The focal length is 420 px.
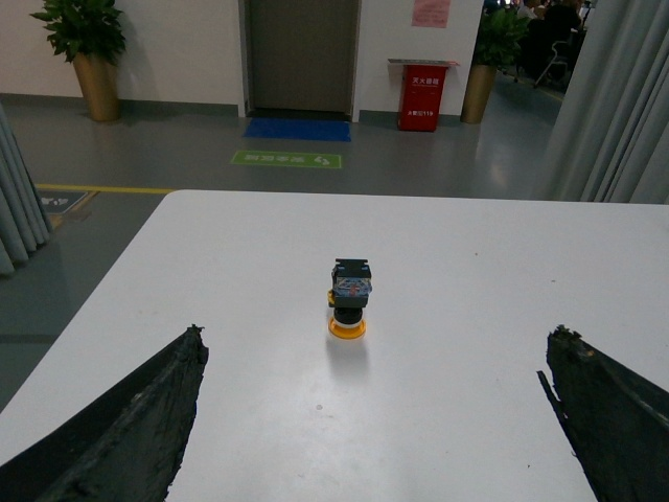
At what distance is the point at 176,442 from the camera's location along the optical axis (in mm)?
85

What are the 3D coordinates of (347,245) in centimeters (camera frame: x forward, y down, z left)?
(58.3, -1.7, -1.9)

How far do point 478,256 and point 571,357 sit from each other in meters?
0.507

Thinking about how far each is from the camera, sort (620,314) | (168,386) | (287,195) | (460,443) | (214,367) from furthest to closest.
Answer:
(287,195), (620,314), (214,367), (460,443), (168,386)

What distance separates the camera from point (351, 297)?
387mm

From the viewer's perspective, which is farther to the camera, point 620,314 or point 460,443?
point 620,314

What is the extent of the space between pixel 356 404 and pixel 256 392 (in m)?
0.084

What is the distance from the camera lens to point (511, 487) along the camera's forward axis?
0.287m

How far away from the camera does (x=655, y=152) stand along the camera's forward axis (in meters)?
1.153

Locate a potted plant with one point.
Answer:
[89, 47]

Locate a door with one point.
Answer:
(301, 53)

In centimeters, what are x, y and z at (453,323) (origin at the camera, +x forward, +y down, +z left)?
(44.4, 7.1, -12.7)

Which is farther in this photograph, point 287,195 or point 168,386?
point 287,195

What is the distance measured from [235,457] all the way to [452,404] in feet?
0.584

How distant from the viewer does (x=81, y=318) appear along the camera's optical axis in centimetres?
42.5

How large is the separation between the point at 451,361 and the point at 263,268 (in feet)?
0.825

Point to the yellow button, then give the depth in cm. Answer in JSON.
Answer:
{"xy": [350, 298], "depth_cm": 38.8}

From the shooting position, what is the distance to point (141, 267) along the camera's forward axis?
0.514 metres

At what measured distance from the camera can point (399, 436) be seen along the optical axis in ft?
1.045

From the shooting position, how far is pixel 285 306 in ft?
1.498
